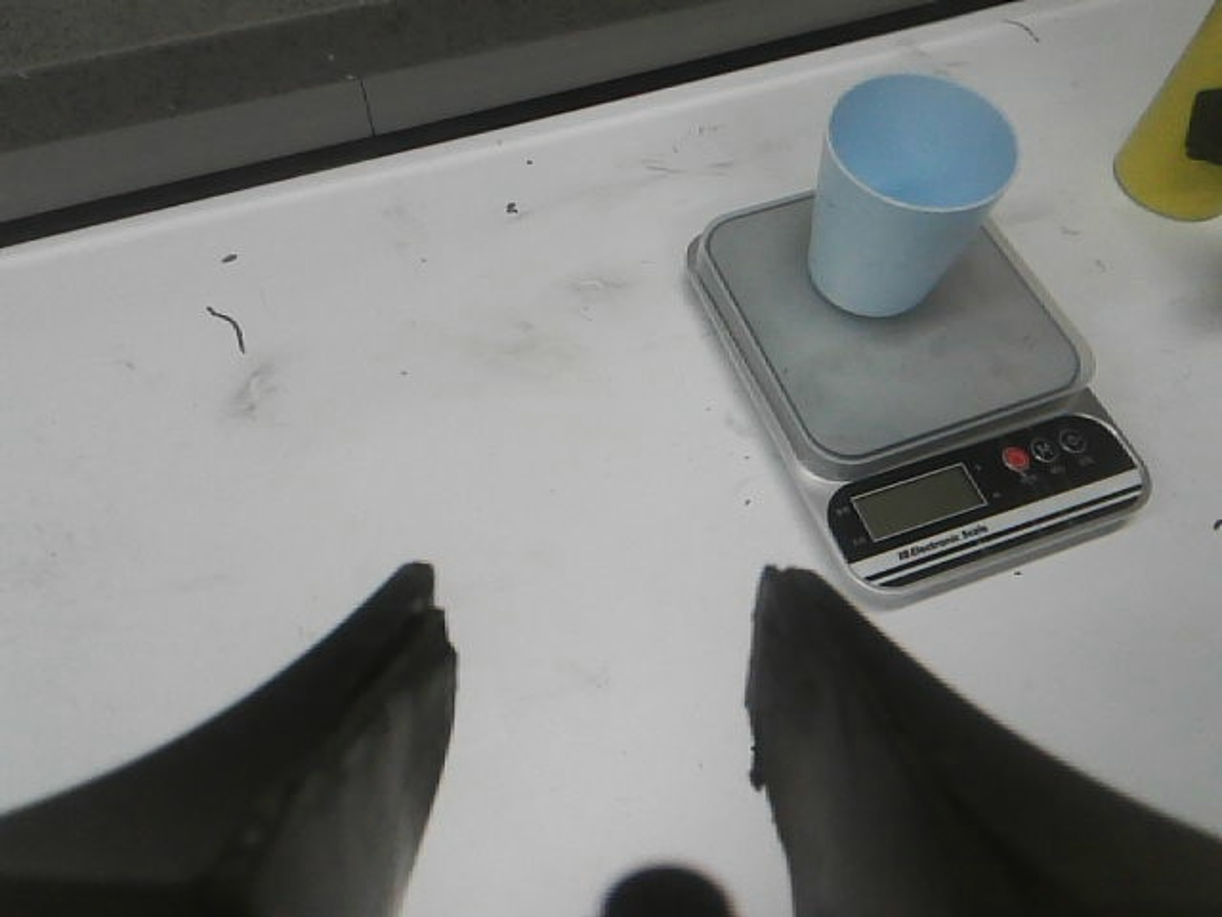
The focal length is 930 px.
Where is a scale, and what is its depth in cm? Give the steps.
Pixel: (948, 444)
Edge pixels: (775, 444), (1050, 303)
Size in the image = sqrt((1050 - 775)**2 + (444 - 303)**2) = 309 px
Real size ~ 14.7 cm
Distance from the camera = focal length * real size / size in the image = 930 * 14.7 / 309 = 44.2 cm
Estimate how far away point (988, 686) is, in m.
0.378
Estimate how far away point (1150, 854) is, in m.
0.064
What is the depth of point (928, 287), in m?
0.410
